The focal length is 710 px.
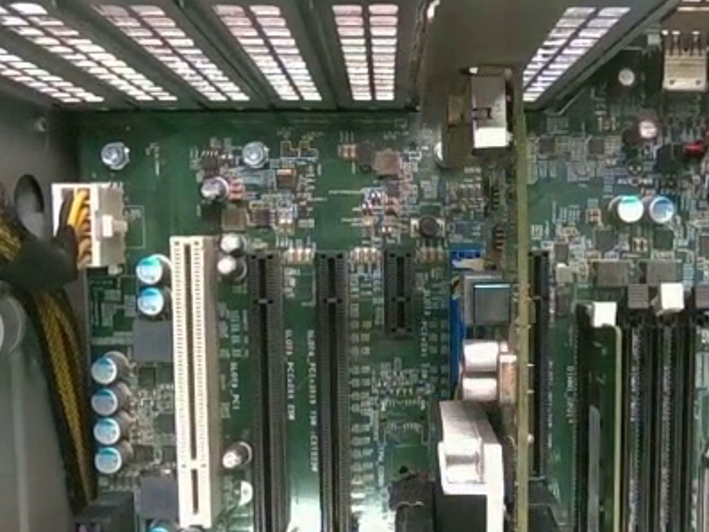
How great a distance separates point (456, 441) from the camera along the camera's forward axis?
136 mm

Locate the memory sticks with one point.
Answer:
(595, 407)

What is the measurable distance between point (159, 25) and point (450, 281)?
116 millimetres

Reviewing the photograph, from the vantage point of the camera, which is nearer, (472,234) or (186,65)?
(186,65)

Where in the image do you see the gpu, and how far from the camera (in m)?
(470,531), 0.122 m

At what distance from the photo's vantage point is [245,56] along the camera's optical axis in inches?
6.22

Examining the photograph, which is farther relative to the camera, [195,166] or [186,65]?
[195,166]

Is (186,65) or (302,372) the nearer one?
(186,65)

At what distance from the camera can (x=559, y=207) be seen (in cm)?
21.5

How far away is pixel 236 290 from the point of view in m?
0.221

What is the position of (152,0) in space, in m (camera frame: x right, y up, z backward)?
(-0.033, 0.044, -0.123)

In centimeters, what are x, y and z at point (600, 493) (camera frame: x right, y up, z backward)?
(7.8, -7.3, -21.4)

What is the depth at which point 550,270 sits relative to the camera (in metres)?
0.216

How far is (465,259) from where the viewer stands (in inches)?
8.47

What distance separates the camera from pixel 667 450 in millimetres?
214

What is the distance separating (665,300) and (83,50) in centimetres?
16.2

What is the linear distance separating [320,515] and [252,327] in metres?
0.063

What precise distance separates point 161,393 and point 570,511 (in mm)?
134

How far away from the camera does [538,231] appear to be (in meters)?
0.216
